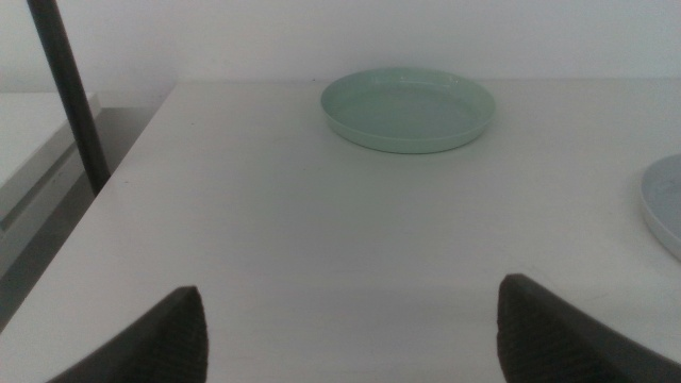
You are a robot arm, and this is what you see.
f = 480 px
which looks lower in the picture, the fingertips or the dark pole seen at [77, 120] The fingertips.
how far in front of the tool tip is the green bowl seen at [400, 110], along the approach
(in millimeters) 443
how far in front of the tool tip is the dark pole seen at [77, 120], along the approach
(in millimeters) 305
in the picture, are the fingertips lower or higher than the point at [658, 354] Higher.
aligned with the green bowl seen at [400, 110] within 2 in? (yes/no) No.
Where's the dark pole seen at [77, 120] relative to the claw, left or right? left
